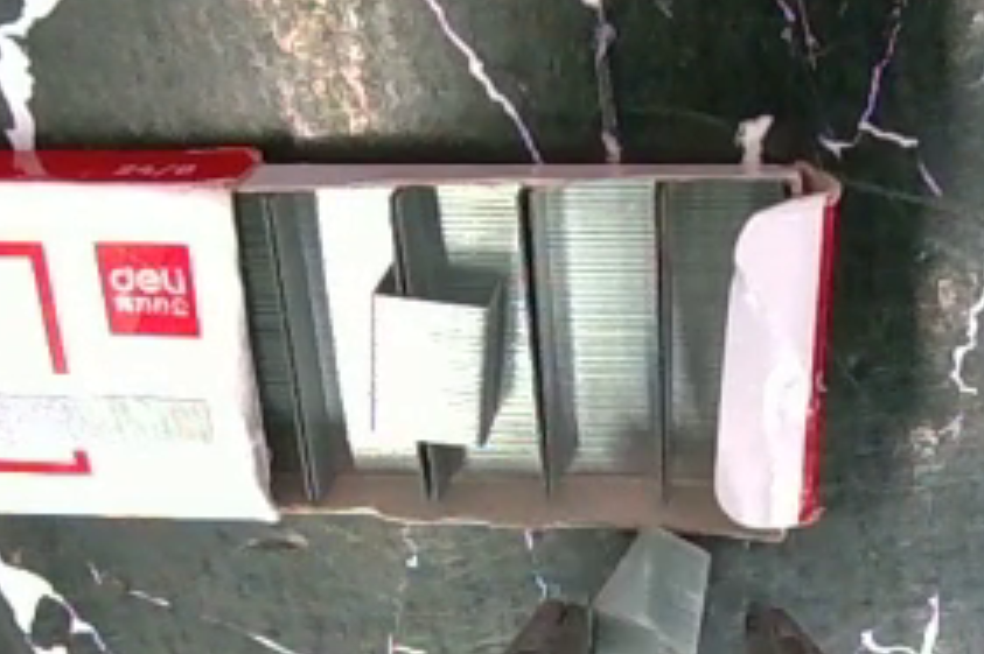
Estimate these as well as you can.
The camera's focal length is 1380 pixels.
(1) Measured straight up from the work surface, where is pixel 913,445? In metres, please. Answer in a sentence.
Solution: Its height is 0.000 metres.
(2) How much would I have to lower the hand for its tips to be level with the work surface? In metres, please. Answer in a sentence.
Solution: I'd estimate 0.019 metres.
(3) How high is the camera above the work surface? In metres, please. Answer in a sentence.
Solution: The camera is at 0.140 metres.
